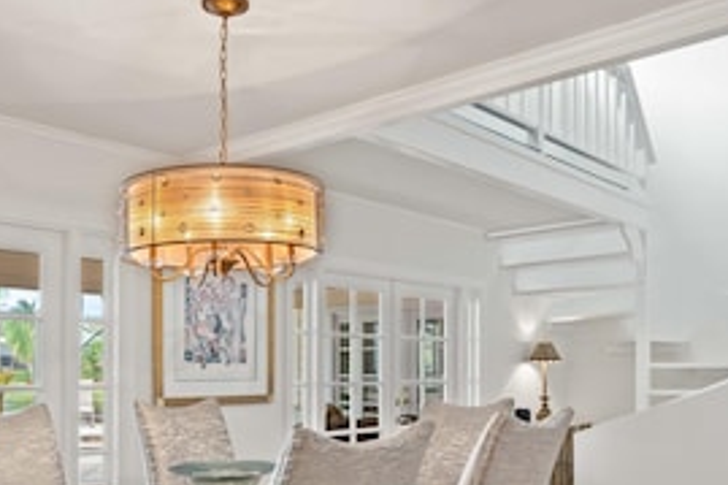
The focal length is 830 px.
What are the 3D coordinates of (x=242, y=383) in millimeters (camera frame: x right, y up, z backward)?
(-679, -783, -4496)

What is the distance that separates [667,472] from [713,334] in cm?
197

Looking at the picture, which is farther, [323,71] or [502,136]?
[502,136]

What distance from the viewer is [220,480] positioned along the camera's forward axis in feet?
7.60

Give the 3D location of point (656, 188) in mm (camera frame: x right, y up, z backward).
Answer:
(2352, 390, -7188)

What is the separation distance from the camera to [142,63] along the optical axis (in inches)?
119

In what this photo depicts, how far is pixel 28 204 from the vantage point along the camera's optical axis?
3.60 meters

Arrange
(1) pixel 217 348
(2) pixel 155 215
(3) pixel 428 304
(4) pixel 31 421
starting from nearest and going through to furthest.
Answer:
(2) pixel 155 215
(4) pixel 31 421
(1) pixel 217 348
(3) pixel 428 304

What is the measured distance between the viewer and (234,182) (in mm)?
2289

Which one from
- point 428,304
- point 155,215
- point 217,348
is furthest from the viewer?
point 428,304

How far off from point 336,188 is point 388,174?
0.39m

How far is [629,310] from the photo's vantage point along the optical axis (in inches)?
262

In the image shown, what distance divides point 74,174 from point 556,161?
2730mm

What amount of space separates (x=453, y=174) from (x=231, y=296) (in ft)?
4.64

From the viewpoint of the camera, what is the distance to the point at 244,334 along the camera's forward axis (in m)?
4.57

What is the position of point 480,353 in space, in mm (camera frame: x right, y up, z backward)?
(864, -861, -6338)

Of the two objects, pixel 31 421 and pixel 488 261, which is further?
pixel 488 261

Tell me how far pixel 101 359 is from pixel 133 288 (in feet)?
1.27

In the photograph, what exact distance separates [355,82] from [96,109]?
3.59 feet

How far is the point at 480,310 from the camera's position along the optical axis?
6.39 meters

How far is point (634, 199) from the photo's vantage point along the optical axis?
6080 millimetres

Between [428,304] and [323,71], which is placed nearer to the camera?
[323,71]

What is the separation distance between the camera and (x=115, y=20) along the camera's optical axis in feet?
8.70
